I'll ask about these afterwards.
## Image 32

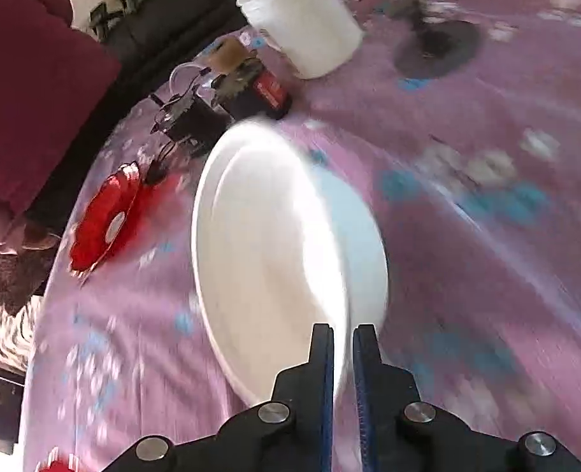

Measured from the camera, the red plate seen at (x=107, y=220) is 19.9 inches away.
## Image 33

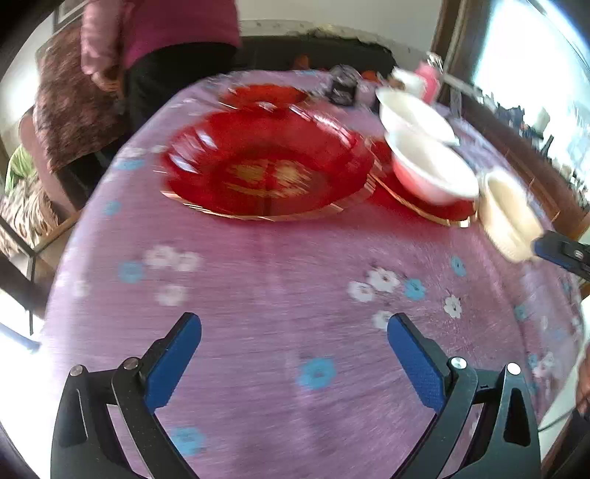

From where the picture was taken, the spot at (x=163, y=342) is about 3.0 inches away.
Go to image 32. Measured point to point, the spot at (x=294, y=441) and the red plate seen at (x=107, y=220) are 19.8 inches apart.
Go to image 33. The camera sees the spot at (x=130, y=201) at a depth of 7.4 inches.
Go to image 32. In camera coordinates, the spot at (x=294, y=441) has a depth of 3.1 inches.
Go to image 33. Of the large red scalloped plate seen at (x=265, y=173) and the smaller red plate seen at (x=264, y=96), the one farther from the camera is the smaller red plate.
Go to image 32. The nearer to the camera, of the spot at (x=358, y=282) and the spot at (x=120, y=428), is the spot at (x=358, y=282).
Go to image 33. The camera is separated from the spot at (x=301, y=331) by 5.7 inches.
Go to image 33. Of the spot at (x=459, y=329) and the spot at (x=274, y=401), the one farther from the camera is the spot at (x=459, y=329).
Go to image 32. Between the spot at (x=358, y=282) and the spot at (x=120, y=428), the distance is 11.4 inches.
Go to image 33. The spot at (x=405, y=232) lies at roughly 8.0 inches from the camera.
